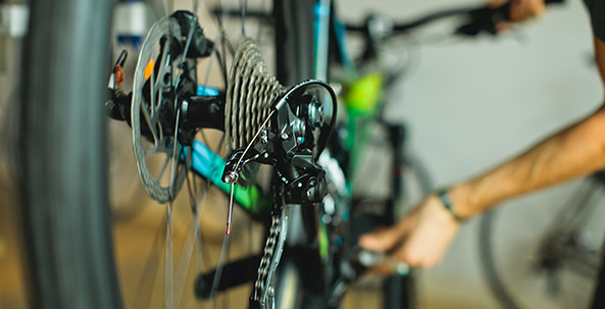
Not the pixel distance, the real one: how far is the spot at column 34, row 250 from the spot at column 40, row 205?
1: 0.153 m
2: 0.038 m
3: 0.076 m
2: 0.038 m
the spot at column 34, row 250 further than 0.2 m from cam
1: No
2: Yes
2: Yes
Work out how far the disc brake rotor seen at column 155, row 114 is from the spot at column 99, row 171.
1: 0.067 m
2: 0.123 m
1: 0.067 m
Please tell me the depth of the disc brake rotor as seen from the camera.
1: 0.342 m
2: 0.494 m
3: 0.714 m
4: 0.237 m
2: 0.494 m
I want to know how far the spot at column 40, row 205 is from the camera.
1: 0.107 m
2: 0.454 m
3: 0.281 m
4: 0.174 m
2: 0.454 m
